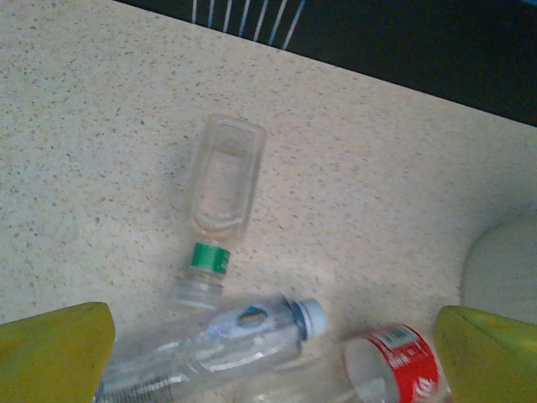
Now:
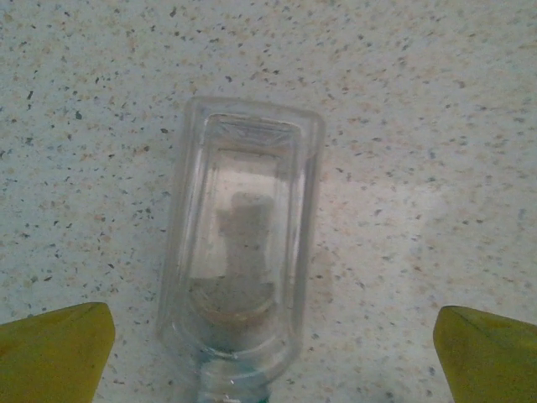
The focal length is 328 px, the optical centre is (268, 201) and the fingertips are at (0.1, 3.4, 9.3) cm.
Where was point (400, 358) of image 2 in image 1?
[299, 269]
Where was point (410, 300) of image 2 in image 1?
[307, 240]
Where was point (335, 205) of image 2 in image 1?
[269, 185]
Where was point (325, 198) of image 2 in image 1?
[265, 181]
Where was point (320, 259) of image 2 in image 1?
[260, 211]
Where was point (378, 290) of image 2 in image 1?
[290, 231]
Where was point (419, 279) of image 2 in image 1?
[311, 229]
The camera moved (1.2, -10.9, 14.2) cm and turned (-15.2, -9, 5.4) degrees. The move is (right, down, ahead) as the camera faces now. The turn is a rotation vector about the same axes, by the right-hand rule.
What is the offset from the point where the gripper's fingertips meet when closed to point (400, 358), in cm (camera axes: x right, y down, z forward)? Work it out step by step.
In image 1: (299, 269)
Lens distortion: small
Without the rotation = (299, 269) rotated by (15.2, 9, -5.4) degrees = (354, 176)
Parallax in y = 176 - 358 = -182 px
Pixels from centre = 176 - 201 = -25 px
Depth = (focal length * move down - pixels from centre * move ahead) / parallax = (328 * (-10.9) - (-25) * 14.2) / (-182) = (-3575.2 - (-355)) / (-182) = -3220.2 / (-182) = 17.7 cm
Right of the camera = (x - centre x) * depth / focal length = (400 - 268) * 17.7 / 328 = 7.1 cm
Down from the camera = (y - centre y) * depth / focal length = (358 - 201) * 17.7 / 328 = 8.5 cm
Offset = (right, down, depth) - fingertips = (7.1, 8.5, 17.7) - (0.1, 3.4, 9.3) = (7.0, 5.1, 8.4) cm
Would the fingertips close on that exact spot? no
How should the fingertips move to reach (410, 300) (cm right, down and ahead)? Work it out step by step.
In image 1: (307, 240)
Lens distortion: small
Without the rotation = (307, 240) rotated by (15.2, 9, -5.4) degrees = (361, 146)
Parallax in y = 146 - 300 = -154 px
Pixels from centre = 146 - 201 = -55 px
Depth = (focal length * move down - pixels from centre * move ahead) / parallax = (328 * (-10.9) - (-55) * 14.2) / (-154) = (-3575.2 - (-781)) / (-154) = -2794.2 / (-154) = 18.1 cm
Right of the camera ≈ 8.0 cm
Down from the camera ≈ 5.6 cm
Offset = (right, down, depth) - fingertips = (8.0, 5.6, 18.1) - (0.1, 3.4, 9.3) = (7.9, 2.2, 8.8) cm
Would the fingertips close on that exact spot? no
